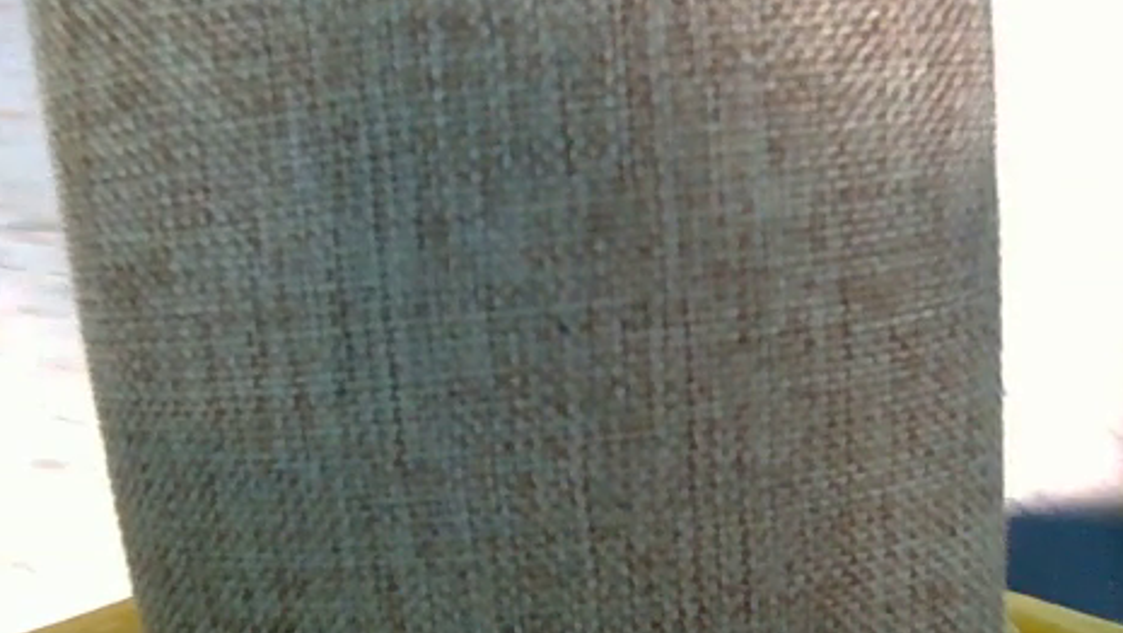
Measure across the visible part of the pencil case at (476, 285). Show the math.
Real span ≈ 6.0 cm
Endpoints: (79, 289), (996, 280)
Apparent span = √((996 - 79)² + (289 - 280)²) = 917 px
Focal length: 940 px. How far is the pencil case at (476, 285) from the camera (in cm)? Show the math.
Distance from the camera = focal length × real span / apparent span = 940 × 6.0 / 917 = 6.2 cm
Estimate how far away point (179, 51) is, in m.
0.057
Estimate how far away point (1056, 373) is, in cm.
19.8
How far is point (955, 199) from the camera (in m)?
0.061
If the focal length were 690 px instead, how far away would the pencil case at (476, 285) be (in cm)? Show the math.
Distance from the camera = focal length × real span / apparent span = 690 × 6.0 / 917 = 4.5 cm
